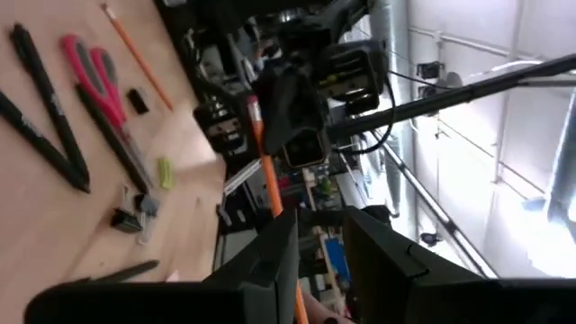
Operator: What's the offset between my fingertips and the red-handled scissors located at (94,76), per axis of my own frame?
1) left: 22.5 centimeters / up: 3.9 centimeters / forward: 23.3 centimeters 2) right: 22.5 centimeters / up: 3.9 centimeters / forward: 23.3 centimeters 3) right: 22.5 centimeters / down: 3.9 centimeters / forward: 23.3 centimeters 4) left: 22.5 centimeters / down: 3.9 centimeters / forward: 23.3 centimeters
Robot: 1
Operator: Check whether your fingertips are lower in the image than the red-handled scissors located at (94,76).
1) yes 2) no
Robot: 1
